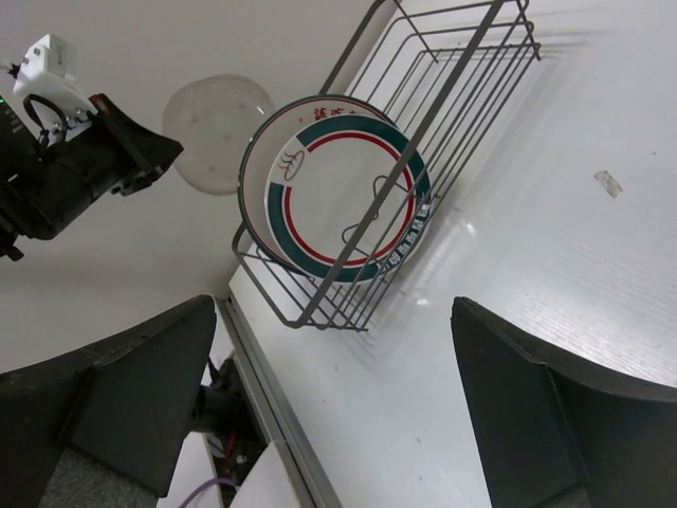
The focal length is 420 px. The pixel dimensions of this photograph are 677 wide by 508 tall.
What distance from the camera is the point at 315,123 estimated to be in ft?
1.369

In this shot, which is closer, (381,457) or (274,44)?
(381,457)

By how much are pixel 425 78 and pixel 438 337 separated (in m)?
0.383

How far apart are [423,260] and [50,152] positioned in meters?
0.378

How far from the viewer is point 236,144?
53.1 centimetres

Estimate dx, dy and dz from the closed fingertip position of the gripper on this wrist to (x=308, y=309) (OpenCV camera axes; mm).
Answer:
(-31, 35, 238)

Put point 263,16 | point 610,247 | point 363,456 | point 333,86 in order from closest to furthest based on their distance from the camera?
point 610,247 → point 363,456 → point 263,16 → point 333,86

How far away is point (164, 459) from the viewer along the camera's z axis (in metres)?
0.108

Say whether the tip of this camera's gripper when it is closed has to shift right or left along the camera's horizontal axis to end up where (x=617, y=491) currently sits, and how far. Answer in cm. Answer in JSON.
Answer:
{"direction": "right", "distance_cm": 4.6}

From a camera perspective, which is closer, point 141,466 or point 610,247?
point 141,466

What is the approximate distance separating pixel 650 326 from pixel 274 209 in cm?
33.4

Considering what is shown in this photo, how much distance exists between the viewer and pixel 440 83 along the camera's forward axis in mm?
565

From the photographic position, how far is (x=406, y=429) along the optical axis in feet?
1.276

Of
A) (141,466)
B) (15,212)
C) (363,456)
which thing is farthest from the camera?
(363,456)

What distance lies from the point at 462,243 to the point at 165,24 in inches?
22.11

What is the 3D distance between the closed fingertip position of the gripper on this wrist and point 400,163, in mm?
262

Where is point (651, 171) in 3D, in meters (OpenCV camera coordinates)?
(0.236, -0.062, 0.320)

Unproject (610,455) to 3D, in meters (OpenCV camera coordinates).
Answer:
(0.038, 0.029, 0.059)

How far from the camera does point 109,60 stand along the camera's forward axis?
2.020ft

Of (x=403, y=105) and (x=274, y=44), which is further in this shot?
(x=274, y=44)

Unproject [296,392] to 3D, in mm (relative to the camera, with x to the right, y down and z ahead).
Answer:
(-65, 181, 532)

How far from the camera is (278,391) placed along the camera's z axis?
1.852 feet

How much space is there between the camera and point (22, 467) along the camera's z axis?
0.207ft

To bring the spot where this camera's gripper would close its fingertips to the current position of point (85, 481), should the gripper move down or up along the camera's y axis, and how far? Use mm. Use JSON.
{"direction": "down", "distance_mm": 24}

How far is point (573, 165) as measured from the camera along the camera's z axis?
37.1 cm

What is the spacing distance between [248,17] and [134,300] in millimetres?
537

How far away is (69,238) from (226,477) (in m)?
0.459
